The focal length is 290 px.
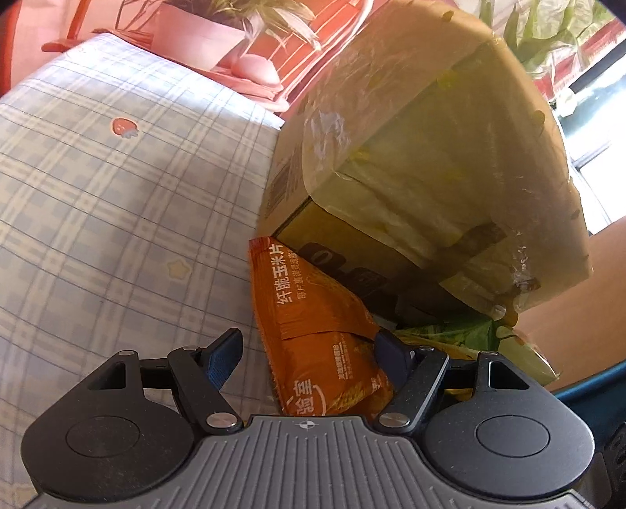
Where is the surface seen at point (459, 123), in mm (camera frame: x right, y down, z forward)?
(67, -63, 107)

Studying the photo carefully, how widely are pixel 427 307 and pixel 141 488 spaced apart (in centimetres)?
23.9

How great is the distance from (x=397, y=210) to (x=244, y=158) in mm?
166

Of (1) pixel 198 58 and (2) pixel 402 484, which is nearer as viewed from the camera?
(2) pixel 402 484

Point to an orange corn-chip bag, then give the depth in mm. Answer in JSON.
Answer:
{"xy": [316, 345], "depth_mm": 134}

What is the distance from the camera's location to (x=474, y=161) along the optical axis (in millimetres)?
120

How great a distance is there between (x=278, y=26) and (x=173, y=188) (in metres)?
0.323

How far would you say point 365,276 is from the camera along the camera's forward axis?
8.07 inches

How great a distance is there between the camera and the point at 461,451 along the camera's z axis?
0.148 feet

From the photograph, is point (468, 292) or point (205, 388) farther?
point (468, 292)

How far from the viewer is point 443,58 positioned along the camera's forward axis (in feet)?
0.293

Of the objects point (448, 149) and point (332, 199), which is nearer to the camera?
point (448, 149)

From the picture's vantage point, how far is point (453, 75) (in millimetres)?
90

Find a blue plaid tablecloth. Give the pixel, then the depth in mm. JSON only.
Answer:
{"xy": [116, 195], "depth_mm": 164}

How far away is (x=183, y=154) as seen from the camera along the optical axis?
216mm

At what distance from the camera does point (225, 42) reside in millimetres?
322

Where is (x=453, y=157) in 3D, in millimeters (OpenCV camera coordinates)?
(70, -51, 122)

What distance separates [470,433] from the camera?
0.050 meters

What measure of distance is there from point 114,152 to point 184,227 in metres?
0.089
